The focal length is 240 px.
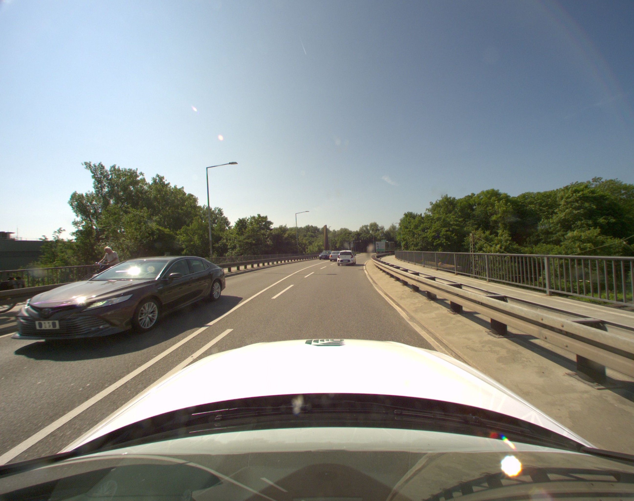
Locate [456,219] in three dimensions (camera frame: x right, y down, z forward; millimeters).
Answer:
(35733, -7697, 62669)

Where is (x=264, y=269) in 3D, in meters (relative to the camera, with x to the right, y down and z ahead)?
(-4.87, 1.73, 20.28)

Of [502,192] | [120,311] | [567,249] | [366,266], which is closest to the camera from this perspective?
[120,311]

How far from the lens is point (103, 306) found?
4.57 meters

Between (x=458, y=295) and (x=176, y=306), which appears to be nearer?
(x=458, y=295)

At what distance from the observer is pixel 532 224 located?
6292 cm

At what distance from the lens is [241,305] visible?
22.8 ft

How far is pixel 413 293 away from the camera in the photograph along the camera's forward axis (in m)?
7.53

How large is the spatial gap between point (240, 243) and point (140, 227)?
23914 millimetres

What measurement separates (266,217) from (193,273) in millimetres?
41858

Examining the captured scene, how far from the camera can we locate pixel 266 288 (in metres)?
10.1

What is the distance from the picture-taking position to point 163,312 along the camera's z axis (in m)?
5.17

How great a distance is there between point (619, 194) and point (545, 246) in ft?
79.2

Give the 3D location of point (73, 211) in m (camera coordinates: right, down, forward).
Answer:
(-59.96, -8.85, 57.34)

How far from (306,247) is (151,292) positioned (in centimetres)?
5250

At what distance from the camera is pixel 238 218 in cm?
4388

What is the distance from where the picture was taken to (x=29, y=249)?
74.6 m

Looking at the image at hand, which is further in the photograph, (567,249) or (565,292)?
(567,249)

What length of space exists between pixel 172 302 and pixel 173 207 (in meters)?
74.7

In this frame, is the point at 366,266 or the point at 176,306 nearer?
the point at 176,306

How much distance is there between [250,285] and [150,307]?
240 inches

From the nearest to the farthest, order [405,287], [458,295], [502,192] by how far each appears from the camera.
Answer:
1. [458,295]
2. [405,287]
3. [502,192]

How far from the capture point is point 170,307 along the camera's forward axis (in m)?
5.39
